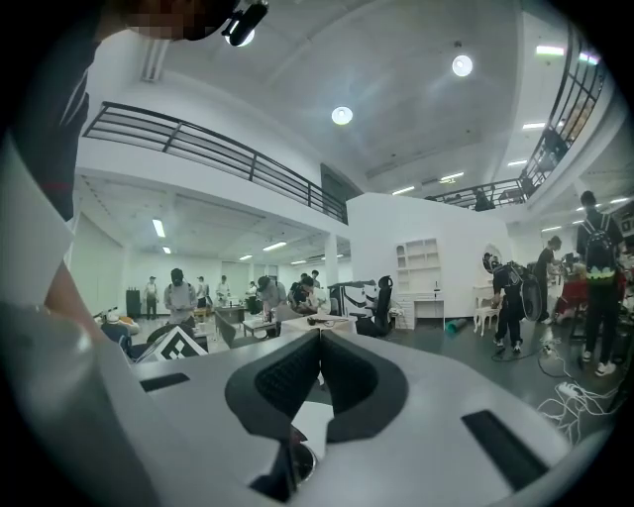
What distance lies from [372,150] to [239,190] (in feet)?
20.112

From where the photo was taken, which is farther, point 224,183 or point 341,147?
point 341,147

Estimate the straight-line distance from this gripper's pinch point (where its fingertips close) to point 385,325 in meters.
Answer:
2.504

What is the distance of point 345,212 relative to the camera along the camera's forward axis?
18.606 ft

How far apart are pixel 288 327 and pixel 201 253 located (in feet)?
20.736

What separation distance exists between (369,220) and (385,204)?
71.3 centimetres

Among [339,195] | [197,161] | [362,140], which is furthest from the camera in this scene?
[339,195]

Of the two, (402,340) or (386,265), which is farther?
(386,265)

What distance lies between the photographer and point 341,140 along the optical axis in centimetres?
504.9

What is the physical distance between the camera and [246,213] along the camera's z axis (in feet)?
10.964

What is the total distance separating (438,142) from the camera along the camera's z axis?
4678 millimetres

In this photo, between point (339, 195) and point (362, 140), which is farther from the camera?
point (339, 195)

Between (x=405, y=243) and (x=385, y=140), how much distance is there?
479.7 cm

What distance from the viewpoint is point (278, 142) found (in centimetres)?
373.7

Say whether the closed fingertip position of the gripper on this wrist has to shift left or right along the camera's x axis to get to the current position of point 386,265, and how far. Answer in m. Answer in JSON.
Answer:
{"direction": "right", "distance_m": 1.990}

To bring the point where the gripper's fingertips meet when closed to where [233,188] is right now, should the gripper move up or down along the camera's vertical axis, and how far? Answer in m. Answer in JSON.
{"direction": "up", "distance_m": 1.304}

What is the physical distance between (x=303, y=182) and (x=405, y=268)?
12.424 ft

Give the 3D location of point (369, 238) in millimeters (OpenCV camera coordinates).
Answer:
(1617, -510, 4545)

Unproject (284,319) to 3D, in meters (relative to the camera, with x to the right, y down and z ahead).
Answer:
(-0.560, 1.109, 2.392)

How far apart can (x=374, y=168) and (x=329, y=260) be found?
5894mm

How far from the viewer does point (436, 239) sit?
3.334 meters

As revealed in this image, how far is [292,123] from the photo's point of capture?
386.8 centimetres

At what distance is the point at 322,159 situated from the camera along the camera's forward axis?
5.051 metres

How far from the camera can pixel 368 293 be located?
3697mm

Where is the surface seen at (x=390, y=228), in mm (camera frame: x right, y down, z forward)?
(2173, -777, 4143)

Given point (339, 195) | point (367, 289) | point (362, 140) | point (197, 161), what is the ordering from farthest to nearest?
1. point (339, 195)
2. point (362, 140)
3. point (367, 289)
4. point (197, 161)

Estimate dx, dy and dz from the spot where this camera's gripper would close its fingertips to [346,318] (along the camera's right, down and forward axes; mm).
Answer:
(407, 847, 1873)
